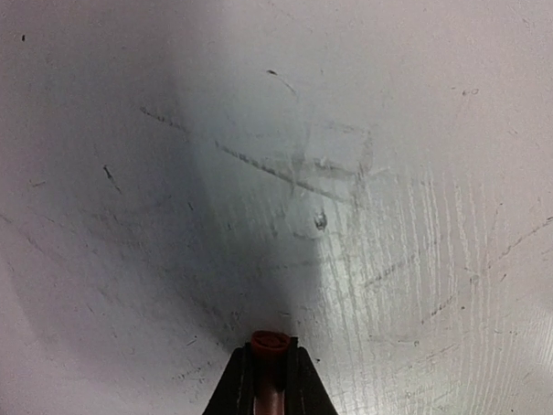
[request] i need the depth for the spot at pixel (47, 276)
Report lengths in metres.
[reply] 0.088
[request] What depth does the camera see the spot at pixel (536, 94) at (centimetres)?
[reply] 8.5
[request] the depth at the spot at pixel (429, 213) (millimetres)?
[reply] 92
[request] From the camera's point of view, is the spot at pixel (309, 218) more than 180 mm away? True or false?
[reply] false
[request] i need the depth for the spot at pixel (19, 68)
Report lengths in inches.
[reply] 2.8
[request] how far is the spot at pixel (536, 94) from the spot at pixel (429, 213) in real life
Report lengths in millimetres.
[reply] 68
